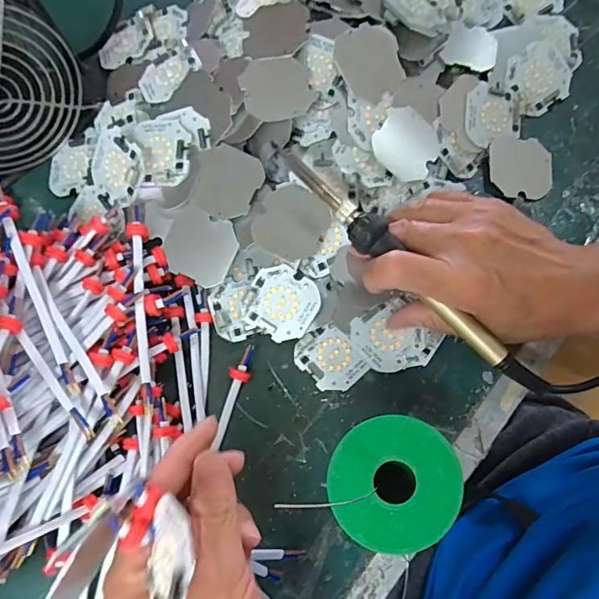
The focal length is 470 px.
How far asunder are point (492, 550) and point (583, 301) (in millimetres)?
203

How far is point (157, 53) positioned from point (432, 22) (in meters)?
0.20

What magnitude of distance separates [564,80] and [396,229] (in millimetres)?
209

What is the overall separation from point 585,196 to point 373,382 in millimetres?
205

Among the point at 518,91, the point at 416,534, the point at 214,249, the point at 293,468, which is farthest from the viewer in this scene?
the point at 518,91

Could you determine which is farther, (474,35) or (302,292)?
(474,35)

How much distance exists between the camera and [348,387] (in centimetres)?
31.5

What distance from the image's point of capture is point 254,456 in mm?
306

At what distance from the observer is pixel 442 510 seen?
0.22 metres

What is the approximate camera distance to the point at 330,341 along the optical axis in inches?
12.86

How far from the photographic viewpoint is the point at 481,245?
249mm

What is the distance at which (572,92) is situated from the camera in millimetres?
369

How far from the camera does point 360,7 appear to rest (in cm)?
37.5

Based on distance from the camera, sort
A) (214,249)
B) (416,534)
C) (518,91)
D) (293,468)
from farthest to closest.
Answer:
(518,91), (214,249), (293,468), (416,534)

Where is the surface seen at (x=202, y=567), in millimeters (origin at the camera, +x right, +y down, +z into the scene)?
(-42, 116, 195)

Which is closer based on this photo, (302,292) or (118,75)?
(302,292)

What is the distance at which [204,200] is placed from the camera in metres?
0.34

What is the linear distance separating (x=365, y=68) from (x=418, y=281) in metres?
0.18

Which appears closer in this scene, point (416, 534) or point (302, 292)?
point (416, 534)

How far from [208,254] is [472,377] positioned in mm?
198

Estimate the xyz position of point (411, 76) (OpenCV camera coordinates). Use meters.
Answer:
(0.083, -0.158, 0.363)

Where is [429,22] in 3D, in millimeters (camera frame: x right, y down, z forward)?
(95, -195, 366)

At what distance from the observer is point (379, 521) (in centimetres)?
22.1
